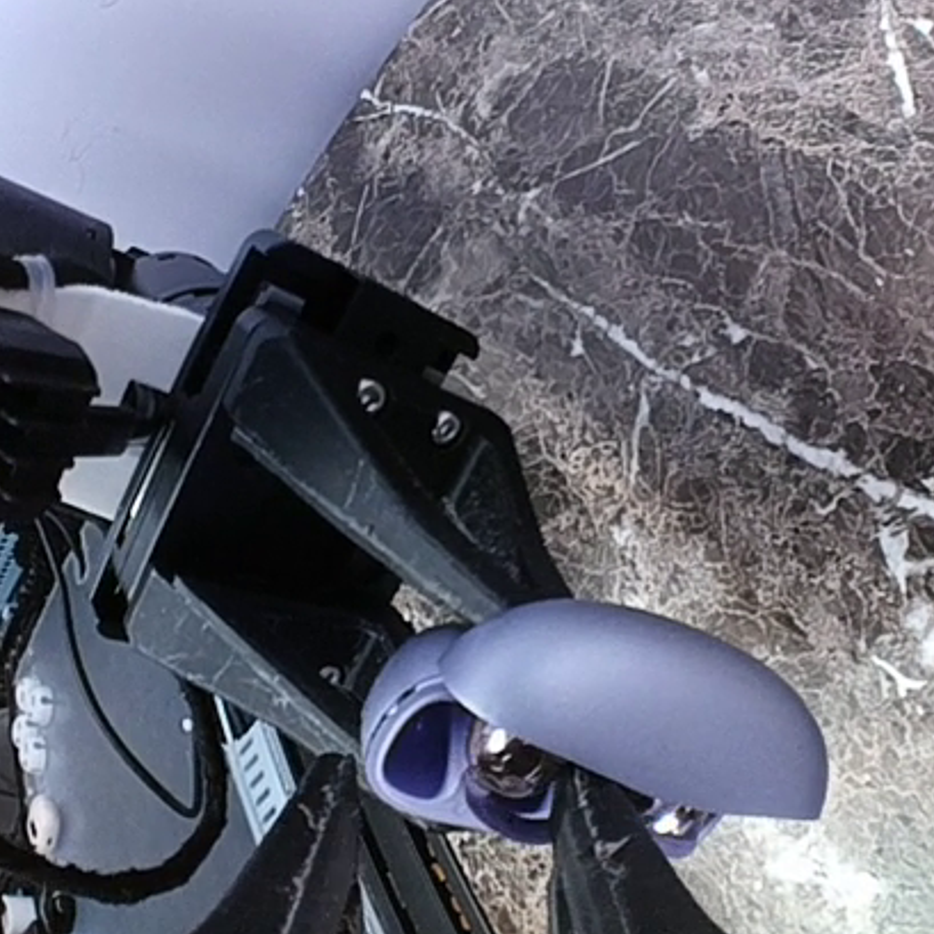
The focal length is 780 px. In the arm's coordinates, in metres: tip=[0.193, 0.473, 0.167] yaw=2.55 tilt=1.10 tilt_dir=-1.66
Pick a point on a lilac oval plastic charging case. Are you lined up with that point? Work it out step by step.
Lilac oval plastic charging case: pixel (629, 695)
Where the gripper would land, going straight down: (495, 785)
Offset right in the picture ≈ 0.025 m
Offset up in the picture ≈ 0.011 m
Picture right, in the arm's axes = (cos(yaw), sin(yaw)) = (cos(2.55), sin(2.55)) = (-0.830, 0.558)
Picture up, in the arm's axes = (-sin(yaw), cos(yaw)) = (-0.558, -0.830)
Move = offset right × picture right + offset up × picture up = 0.025 × (-0.830, 0.558) + 0.011 × (-0.558, -0.830) = (-0.027, 0.005) m
New position = tip + move = (0.193, 0.473) + (-0.027, 0.005) = (0.166, 0.478) m
Distance to move = √((-0.027)² + 0.005²) = 0.027 m
Lined up (within 0.02 m)? 0.027 ≥ 0.02, so no
